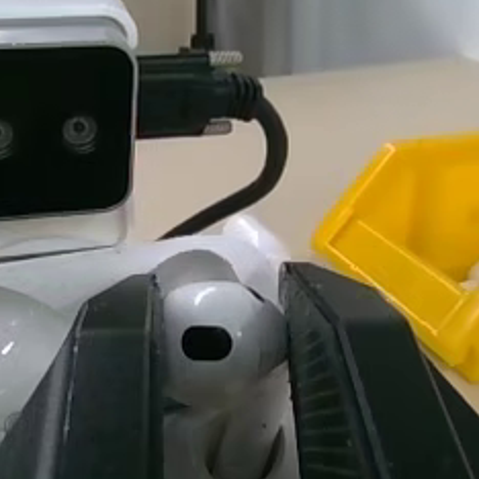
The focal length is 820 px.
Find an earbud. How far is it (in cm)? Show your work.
Position in the image: (213, 336)
Edges: (224, 281), (224, 406)
Size in the image = 406 - 281 = 125 px
True size ≈ 1.5 cm
Distance from the camera = focal length * true size / size in the image = 820 * 1.5 / 125 = 9.8 cm
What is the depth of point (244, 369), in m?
0.094
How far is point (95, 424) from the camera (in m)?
0.067
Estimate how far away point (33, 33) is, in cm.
16.2
